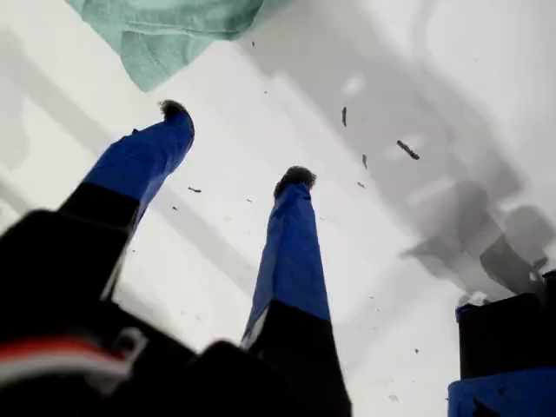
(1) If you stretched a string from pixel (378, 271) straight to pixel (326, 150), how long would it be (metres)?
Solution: Around 0.097 m.
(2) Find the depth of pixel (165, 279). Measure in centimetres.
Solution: Pixel (165, 279) sits about 39.2 cm away.
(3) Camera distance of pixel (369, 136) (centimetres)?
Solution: About 23.8 cm.
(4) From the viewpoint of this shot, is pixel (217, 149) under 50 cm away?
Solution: Yes
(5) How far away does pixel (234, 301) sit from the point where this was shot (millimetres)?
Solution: I'd say 374 mm.
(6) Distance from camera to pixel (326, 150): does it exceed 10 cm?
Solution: Yes
